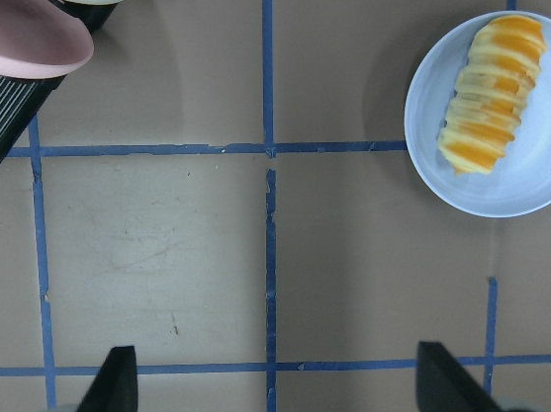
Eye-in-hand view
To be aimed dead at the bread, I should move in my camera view up.
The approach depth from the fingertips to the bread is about 280 millimeters.
